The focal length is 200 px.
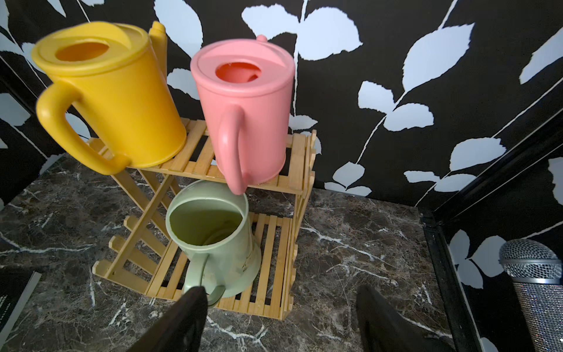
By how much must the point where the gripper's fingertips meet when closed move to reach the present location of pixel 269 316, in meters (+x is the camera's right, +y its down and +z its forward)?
(-0.018, 0.202, 0.299)

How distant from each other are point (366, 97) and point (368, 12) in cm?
13.1

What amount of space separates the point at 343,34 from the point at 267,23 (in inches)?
5.05

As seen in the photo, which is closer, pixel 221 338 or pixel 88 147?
pixel 88 147

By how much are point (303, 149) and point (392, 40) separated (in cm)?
22.6

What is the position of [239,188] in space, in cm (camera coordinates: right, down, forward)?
(-3.9, 0.7, 19.7)

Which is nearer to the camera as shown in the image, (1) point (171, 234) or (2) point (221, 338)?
(1) point (171, 234)

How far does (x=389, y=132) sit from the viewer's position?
44.3cm

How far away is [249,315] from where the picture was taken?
40.9 cm

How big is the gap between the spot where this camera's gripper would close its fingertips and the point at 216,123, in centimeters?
14.6

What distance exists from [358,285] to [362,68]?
42.7 cm

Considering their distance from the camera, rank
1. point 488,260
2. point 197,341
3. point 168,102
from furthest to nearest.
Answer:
point 488,260, point 168,102, point 197,341

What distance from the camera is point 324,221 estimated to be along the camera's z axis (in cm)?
54.3

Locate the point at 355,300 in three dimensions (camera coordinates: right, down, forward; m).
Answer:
(0.170, 0.247, 0.437)

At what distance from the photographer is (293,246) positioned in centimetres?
32.5

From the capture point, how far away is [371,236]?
1.728ft

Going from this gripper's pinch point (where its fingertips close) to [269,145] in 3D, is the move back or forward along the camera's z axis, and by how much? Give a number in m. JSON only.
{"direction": "forward", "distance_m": 0.115}

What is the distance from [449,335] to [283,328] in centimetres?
34.7

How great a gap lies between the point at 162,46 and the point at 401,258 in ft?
2.058

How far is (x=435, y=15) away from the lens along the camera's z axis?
0.288 m

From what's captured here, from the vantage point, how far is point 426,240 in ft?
1.782

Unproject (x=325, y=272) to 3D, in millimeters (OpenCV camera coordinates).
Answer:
(110, 201, 467)

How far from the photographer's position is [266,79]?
0.554ft

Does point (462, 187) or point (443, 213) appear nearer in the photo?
point (462, 187)

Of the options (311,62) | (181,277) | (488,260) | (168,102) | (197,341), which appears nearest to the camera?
(197,341)

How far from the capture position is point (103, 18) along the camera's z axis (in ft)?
1.222

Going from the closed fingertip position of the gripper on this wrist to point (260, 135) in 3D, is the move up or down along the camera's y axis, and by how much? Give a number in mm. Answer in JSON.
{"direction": "up", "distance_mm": 92}
